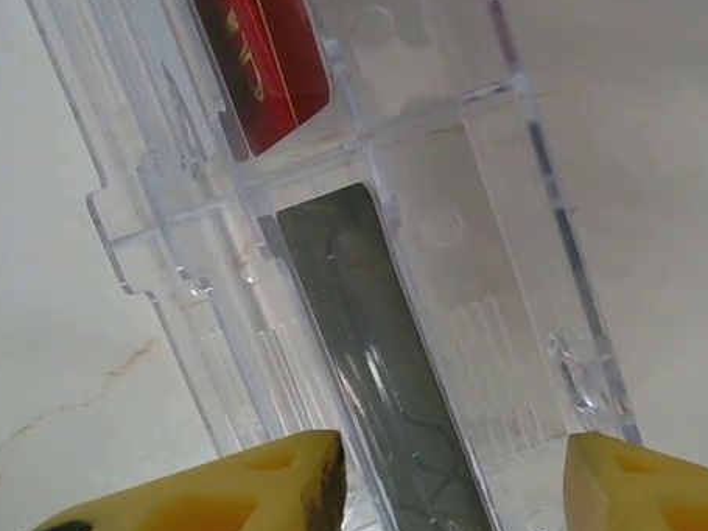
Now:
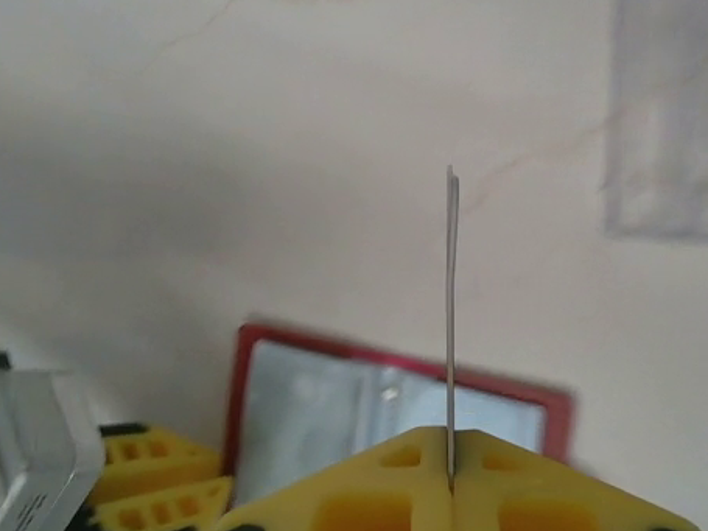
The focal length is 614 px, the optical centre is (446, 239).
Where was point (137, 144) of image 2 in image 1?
out of view
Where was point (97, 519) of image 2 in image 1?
out of view
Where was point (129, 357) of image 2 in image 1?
out of view
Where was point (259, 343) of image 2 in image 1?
out of view
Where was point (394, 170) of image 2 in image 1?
out of view
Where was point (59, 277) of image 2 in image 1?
out of view
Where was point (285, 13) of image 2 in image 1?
out of view
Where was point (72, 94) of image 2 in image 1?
out of view
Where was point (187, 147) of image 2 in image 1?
out of view
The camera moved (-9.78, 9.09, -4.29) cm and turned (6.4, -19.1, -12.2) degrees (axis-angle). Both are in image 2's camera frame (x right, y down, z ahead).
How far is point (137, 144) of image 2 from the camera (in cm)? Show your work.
Same point in image 1: out of view, so can't triangulate
Estimated depth: about 31.9 cm
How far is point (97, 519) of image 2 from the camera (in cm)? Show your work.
Same point in image 1: out of view, so can't triangulate
Estimated depth: about 22.3 cm
